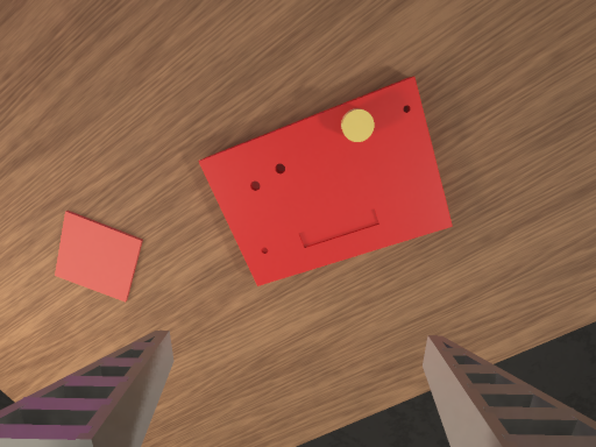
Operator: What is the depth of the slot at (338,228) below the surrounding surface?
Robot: 0.3cm
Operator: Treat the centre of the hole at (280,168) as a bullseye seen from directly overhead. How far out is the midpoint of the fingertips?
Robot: 3.6cm
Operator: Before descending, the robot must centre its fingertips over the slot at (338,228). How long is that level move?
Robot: 5.0cm
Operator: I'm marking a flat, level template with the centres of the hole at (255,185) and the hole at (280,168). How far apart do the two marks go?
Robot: 3.0cm
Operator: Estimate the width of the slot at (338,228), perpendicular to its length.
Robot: 1.7cm
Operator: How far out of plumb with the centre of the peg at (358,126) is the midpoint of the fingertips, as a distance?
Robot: 6.7cm
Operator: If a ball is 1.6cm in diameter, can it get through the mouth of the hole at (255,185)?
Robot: no
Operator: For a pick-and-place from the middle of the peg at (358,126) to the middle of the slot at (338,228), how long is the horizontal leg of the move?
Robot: 10.1cm
